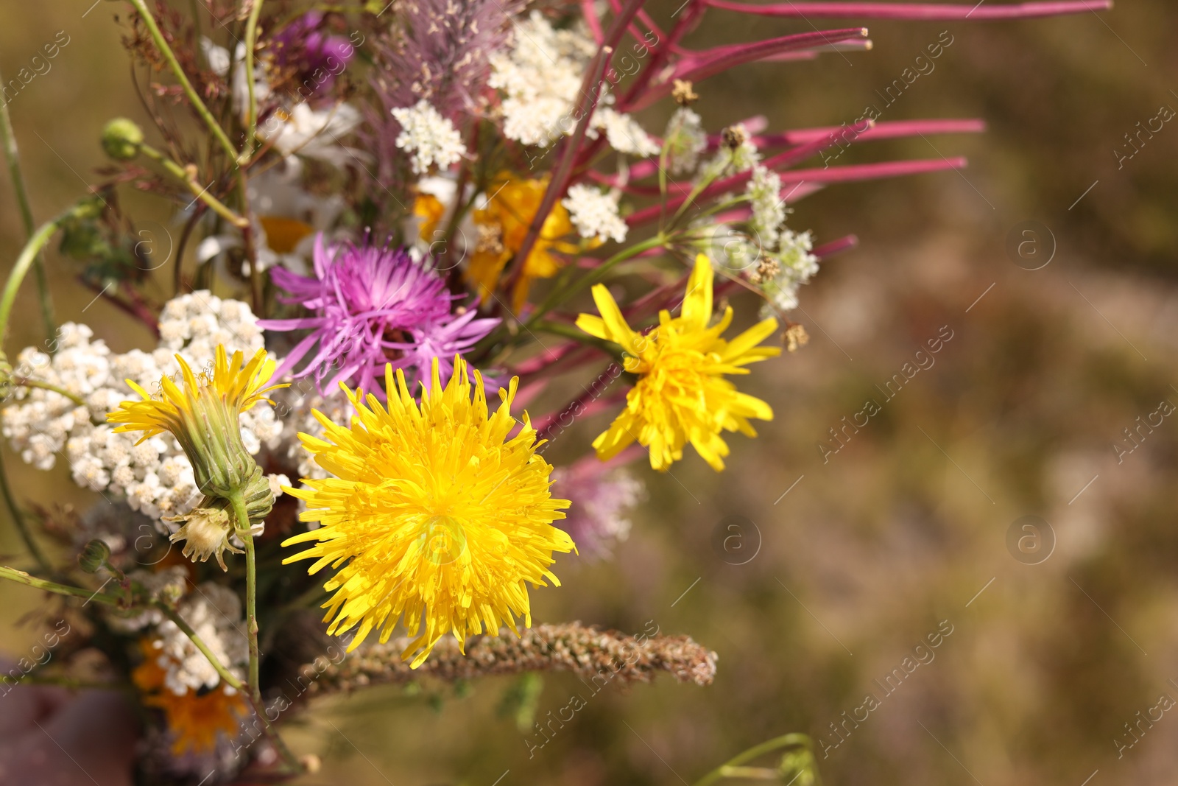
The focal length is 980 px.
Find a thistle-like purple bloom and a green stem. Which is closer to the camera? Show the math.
Thistle-like purple bloom: at (374, 317), depth ≈ 16.5 cm
Green stem: at (249, 589), depth ≈ 14.3 cm
Depths: 14.3 < 16.5
Closer to the camera: green stem
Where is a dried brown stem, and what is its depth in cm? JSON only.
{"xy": [524, 658], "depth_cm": 16.8}
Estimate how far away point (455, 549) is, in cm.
15.3
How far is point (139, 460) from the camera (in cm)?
15.9
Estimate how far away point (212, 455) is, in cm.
14.0
